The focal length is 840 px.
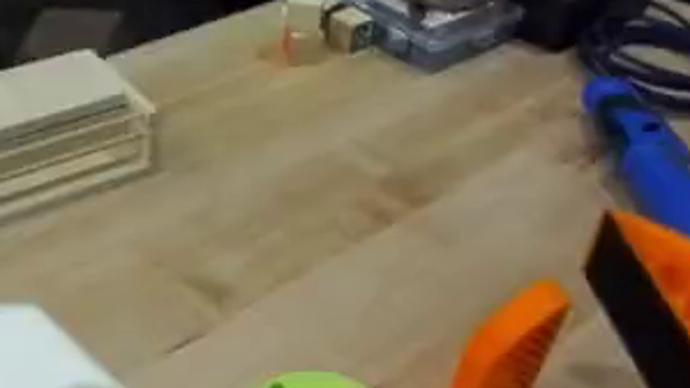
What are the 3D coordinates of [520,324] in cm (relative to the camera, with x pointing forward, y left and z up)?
(44.7, -8.7, -6.6)

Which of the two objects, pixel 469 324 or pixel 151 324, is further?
pixel 469 324

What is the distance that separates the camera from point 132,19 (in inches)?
102.61

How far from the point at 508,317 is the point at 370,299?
0.118 metres

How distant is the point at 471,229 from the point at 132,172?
248 millimetres

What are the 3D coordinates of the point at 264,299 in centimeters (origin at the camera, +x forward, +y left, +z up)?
(53.4, 5.2, -6.7)

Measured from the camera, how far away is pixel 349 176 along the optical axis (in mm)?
651

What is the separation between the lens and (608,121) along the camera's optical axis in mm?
715

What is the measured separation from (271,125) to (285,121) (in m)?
0.015

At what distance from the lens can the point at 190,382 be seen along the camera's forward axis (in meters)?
0.472

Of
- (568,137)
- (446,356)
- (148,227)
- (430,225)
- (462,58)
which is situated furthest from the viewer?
(462,58)

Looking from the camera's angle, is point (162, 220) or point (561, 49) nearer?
point (162, 220)

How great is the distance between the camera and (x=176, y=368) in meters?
0.478

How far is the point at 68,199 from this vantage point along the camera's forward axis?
0.577 meters

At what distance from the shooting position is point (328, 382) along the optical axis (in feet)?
1.527

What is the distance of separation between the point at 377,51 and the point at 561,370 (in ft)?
1.261

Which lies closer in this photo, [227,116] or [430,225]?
[430,225]

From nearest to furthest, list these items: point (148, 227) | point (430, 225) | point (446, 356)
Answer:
point (446, 356) → point (148, 227) → point (430, 225)

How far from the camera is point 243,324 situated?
513 millimetres

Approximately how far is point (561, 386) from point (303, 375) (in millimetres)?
157

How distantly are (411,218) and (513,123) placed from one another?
0.560ft

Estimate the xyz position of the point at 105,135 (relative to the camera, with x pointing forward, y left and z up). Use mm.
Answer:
(594, 174, 43)

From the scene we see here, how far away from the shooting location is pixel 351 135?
697mm
